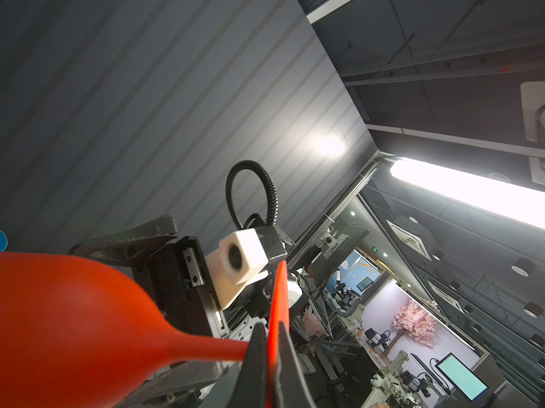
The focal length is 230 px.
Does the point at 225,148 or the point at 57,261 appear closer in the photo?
the point at 57,261

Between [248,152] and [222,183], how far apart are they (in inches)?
4.49

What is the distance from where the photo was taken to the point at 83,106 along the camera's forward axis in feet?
1.654

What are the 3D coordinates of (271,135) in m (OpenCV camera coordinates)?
(-0.003, -0.192, 0.685)

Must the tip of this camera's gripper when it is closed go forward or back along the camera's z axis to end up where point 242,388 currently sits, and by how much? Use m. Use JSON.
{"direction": "back", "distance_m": 0.032}

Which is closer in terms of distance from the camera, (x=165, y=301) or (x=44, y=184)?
(x=165, y=301)

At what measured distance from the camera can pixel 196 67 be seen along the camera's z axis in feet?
1.830

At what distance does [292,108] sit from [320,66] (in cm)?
13.5

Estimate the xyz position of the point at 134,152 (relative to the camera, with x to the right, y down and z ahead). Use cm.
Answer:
(-34.9, -12.2, 57.0)

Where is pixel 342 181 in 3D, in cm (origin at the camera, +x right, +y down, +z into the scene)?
(25.4, -7.6, 84.3)

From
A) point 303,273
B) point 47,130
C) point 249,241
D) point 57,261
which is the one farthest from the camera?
point 303,273

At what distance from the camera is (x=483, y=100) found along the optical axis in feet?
7.934

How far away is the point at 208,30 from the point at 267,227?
0.554 meters

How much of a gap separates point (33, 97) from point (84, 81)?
0.103m

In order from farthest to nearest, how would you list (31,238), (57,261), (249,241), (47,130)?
(31,238), (47,130), (249,241), (57,261)

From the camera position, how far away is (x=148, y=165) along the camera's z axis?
0.592 meters

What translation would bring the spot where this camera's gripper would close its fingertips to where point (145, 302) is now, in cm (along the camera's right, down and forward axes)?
(-5.4, -1.0, 0.6)

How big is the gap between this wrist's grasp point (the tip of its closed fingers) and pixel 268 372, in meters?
0.020

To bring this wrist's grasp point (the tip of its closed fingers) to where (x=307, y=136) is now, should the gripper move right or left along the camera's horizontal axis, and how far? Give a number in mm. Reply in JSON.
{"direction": "right", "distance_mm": 113}

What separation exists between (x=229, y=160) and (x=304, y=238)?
39.1 cm

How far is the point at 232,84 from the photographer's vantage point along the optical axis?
60.0cm

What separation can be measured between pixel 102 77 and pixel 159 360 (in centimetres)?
61.8

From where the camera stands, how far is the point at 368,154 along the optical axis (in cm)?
84.4

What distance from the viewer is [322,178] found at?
0.806 m

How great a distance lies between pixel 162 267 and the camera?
22.5cm

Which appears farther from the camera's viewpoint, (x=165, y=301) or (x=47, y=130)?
(x=47, y=130)

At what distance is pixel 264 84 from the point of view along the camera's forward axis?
2.063 feet
